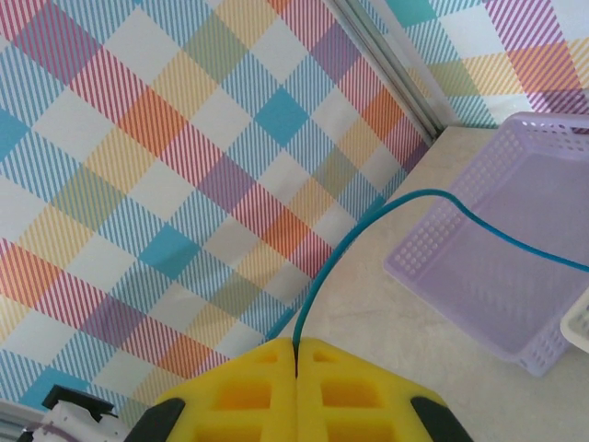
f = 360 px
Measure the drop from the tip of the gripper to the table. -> 0.439 m
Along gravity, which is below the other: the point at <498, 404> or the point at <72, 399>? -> the point at <498, 404>
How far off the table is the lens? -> 0.504 m
